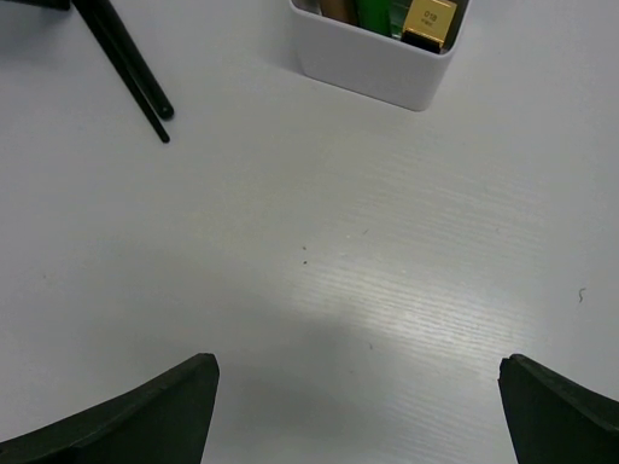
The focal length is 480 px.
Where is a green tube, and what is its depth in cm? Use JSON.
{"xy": [372, 19], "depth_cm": 27.3}
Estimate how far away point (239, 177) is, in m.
0.311
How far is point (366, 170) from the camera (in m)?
0.316
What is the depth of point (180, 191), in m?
0.309
